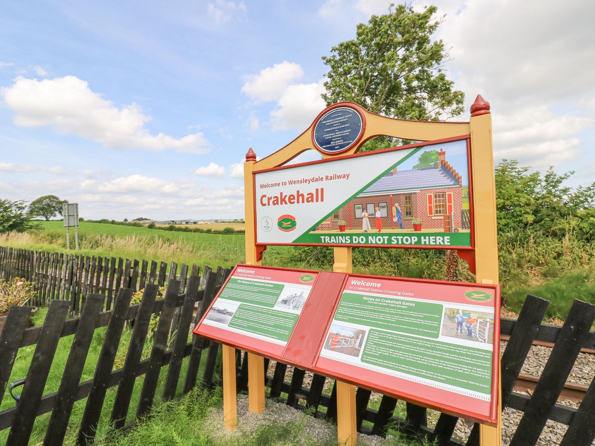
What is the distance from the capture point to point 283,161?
9.64ft

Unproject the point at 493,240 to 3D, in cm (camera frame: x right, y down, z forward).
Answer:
(124, 11, 193)

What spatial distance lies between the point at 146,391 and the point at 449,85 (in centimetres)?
1521

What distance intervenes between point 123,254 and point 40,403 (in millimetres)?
10150

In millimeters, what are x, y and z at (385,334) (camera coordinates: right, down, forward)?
(520, 662, 1802)

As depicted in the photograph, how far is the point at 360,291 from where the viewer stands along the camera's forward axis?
2.10 meters

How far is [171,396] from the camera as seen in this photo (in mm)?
2939

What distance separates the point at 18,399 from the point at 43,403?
6.8 inches

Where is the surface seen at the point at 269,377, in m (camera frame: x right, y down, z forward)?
(-0.32, 1.74, 3.44)

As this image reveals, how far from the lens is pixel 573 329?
1775mm

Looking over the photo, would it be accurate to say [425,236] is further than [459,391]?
Yes

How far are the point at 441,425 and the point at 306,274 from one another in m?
1.56

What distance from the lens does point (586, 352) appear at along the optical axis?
14.1 feet

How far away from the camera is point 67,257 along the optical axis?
717 centimetres

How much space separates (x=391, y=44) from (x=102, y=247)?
15.7 metres

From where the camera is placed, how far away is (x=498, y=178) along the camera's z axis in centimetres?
1095

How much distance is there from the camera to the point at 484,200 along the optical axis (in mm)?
1920

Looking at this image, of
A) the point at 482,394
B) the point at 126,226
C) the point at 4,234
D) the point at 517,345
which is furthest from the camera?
the point at 126,226

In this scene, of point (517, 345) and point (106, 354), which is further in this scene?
point (106, 354)

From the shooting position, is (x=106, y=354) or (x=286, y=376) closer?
(x=106, y=354)

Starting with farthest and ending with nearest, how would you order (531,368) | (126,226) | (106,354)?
1. (126,226)
2. (531,368)
3. (106,354)

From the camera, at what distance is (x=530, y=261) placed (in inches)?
311

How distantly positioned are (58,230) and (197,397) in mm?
31606
